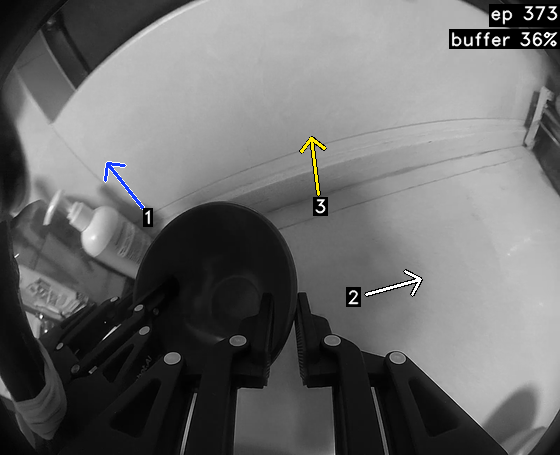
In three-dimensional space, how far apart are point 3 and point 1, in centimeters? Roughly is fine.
20

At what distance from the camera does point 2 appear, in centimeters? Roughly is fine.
16

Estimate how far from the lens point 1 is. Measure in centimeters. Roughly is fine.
15

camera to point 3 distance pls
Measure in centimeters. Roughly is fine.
18

